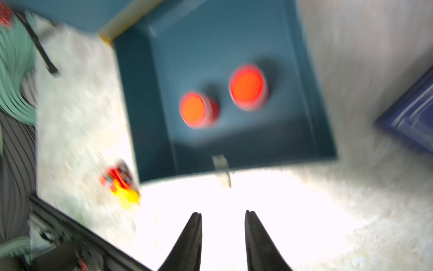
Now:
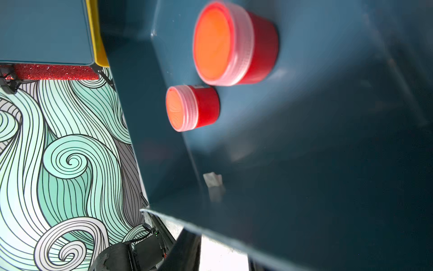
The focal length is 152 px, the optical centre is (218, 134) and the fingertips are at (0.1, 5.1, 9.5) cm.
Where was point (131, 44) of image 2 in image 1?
[138, 37]
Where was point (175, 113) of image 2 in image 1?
[191, 111]
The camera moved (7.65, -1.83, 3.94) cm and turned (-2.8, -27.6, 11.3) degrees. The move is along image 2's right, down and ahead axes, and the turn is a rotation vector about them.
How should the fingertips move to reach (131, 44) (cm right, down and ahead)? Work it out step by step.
Same point in image 1: (138, 37)
Lens distortion: small
Corrected for the turn = (138, 37) rotated by (2.8, 27.6, -11.3) degrees = (201, 50)
Parallax in x = 201 - 131 = 70 px
Pixels from centre = 201 - 218 = -17 px
Depth = (focal length * move right - pixels from centre * move ahead) / parallax = (152 * 7.65 - (-17) * 3.94) / 70 = (1162.8 - (-66.98)) / 70 = 1229.78 / 70 = 17.6 cm
Right of the camera ~ -10.1 cm
Down from the camera ~ -9.7 cm
From the fingertips = (right, down, depth) - fingertips = (-10.1, -9.7, 17.6) - (0.1, 5.1, 9.5) = (-10.2, -14.8, 8.1) cm
Between the fingers? no
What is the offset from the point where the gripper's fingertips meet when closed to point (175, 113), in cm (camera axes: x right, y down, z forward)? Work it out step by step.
Same point in image 1: (191, 111)
Lens distortion: small
Corrected for the turn = (191, 111) rotated by (2.8, 27.6, -11.3) degrees = (261, 101)
Parallax in x = 261 - 175 = 86 px
Pixels from centre = 261 - 218 = 43 px
Depth = (focal length * move right - pixels from centre * move ahead) / parallax = (152 * 7.65 - 43 * 3.94) / 86 = (1162.8 - 169.42) / 86 = 993.38 / 86 = 11.6 cm
Right of the camera = (x - centre x) * depth / focal length = (175 - 218) * 11.6 / 152 = -3.3 cm
Down from the camera = (y - centre y) * depth / focal length = (113 - 134) * 11.6 / 152 = -1.6 cm
From the fingertips = (right, down, depth) - fingertips = (-3.3, -1.6, 11.6) - (0.1, 5.1, 9.5) = (-3.4, -6.7, 2.1) cm
Between the fingers? no
